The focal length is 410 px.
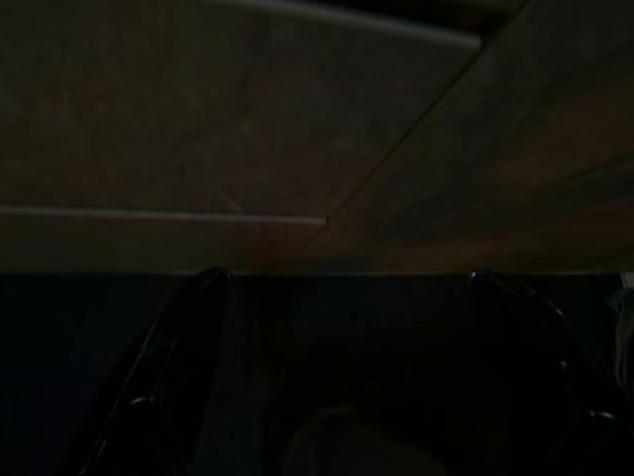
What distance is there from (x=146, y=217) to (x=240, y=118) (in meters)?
0.196

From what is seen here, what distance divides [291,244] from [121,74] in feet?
1.090

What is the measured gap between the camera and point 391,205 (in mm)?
396

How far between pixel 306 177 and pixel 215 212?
113mm

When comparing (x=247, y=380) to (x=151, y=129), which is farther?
(x=247, y=380)

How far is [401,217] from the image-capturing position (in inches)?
17.18

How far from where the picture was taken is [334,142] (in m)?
0.274

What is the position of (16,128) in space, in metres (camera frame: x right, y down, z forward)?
(-0.178, -0.061, 0.238)

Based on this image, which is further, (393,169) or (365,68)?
(393,169)

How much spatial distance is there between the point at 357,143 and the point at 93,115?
0.530 ft

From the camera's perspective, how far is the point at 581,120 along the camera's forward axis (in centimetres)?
27.2

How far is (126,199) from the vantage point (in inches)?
13.54

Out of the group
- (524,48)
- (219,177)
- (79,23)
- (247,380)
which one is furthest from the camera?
(247,380)

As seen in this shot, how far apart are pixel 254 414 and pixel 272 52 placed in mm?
631

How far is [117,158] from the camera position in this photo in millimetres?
276

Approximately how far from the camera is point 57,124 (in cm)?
23.6

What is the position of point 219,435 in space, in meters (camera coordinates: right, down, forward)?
(-0.163, 0.335, 0.658)

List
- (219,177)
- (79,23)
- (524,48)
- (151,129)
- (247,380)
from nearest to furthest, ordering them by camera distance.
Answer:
(79,23) < (524,48) < (151,129) < (219,177) < (247,380)

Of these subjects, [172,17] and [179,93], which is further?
[179,93]

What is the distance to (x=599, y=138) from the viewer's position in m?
0.299

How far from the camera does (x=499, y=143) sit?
29.2 cm

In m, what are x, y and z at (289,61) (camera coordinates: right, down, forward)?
(-0.014, -0.084, 0.199)

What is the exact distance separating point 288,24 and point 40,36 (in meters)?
0.107
